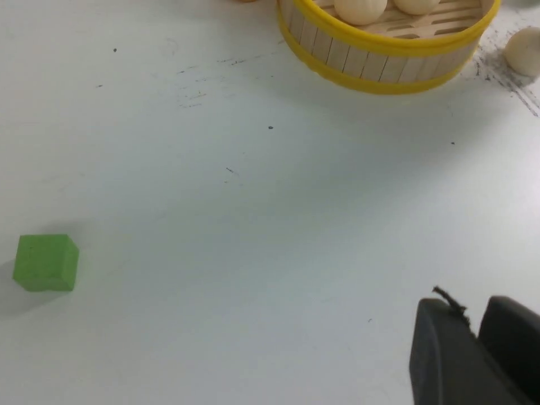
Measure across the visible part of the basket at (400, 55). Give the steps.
Physical span ~ 18.5 cm
Edge pixels: (289, 46), (476, 46)
Span in the image = 476 - 289 = 187 px
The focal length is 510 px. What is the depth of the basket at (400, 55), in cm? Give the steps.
Depth = focal length * physical span / span in the image = 510 * 18.5 / 187 = 50.5 cm
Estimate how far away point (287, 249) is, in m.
0.43
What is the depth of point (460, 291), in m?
0.42
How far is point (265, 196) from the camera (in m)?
0.45
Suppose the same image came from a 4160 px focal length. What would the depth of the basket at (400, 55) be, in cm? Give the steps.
Depth = focal length * physical span / span in the image = 4160 * 18.5 / 187 = 411.6 cm
